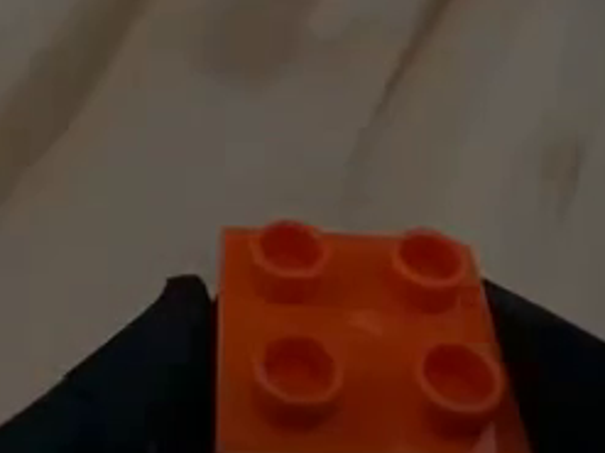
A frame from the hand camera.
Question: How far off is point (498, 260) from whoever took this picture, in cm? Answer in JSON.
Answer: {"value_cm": 32.8}

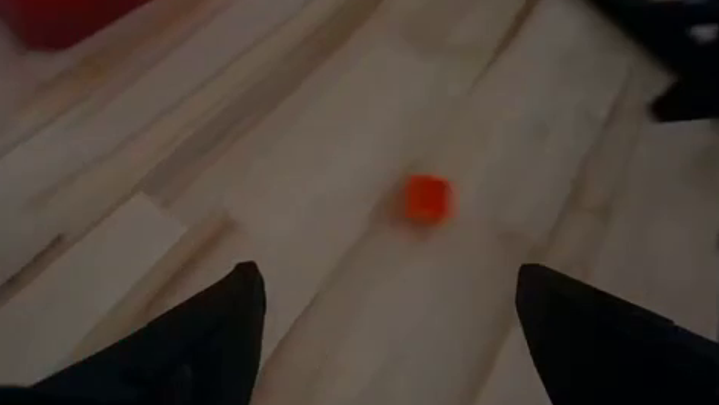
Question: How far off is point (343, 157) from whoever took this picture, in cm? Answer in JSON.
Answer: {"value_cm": 39.1}

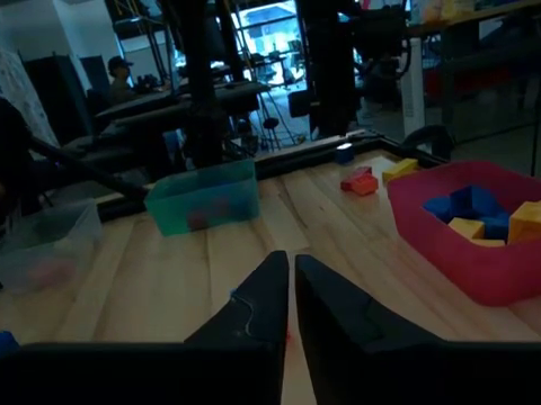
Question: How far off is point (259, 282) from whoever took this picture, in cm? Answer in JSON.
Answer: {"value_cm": 8.3}

